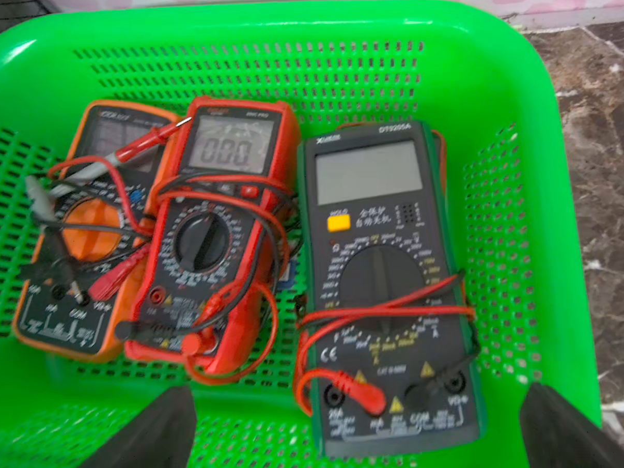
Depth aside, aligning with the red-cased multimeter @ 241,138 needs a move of 3 inches to the left and 1 inch up.
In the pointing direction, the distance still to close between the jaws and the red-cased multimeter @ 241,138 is 7 inches.
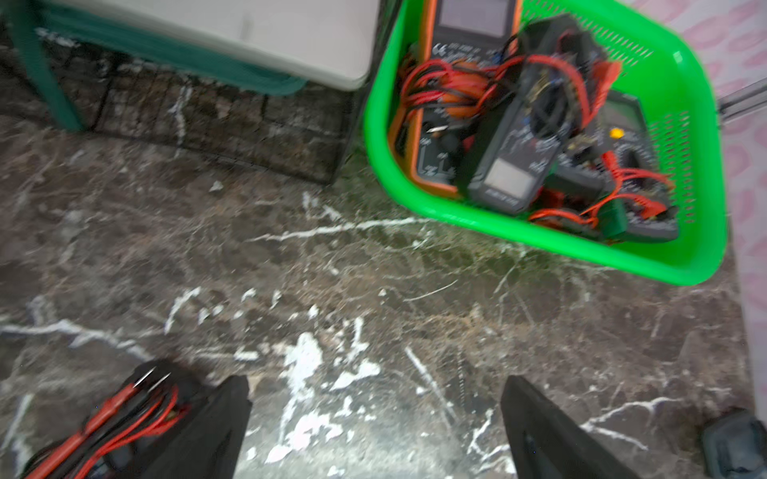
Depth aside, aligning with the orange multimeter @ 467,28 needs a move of 3 inches to the right and 5 inches up.
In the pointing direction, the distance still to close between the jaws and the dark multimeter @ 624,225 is 7 inches.
